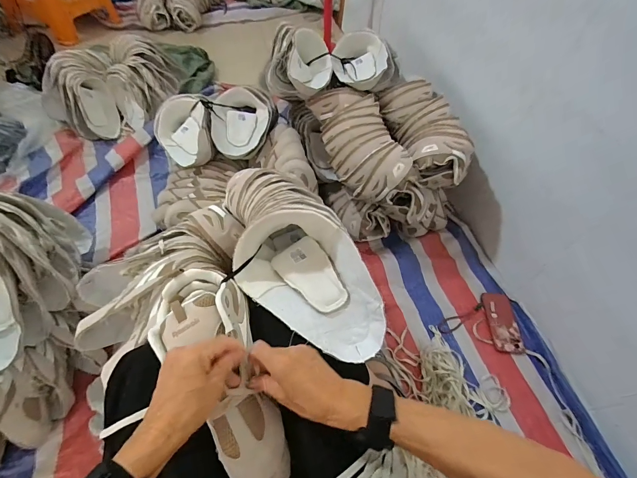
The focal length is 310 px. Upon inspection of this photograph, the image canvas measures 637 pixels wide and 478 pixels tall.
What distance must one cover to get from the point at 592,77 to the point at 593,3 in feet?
0.446

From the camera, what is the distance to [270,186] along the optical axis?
60.1 cm

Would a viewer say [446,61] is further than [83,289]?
Yes

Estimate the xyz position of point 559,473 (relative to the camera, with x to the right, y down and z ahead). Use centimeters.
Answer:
(18.5, 18.0, 23.7)

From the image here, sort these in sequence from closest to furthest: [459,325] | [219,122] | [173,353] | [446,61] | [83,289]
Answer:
[173,353]
[83,289]
[459,325]
[219,122]
[446,61]

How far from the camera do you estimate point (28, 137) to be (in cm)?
103.6

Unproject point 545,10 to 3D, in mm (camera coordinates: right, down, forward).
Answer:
(498, -500, 677)

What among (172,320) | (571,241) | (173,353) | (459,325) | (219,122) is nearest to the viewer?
(173,353)

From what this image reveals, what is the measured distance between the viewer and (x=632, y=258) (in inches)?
21.46

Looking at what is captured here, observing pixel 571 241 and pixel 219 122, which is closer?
pixel 571 241

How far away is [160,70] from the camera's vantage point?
3.765ft

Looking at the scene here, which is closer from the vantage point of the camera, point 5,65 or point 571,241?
point 571,241

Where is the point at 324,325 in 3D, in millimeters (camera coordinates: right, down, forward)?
(8, 126, 450)

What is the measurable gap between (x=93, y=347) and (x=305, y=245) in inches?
15.69

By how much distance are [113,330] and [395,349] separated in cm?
59.7

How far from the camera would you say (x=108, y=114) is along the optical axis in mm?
1094

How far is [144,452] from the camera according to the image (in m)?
0.243

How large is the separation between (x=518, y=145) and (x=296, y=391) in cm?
82.9

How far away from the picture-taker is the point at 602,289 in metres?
0.637

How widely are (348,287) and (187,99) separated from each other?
797 mm

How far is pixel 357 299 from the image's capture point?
473mm

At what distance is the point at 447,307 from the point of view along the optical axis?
84.3cm

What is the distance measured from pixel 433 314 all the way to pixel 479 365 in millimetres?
157
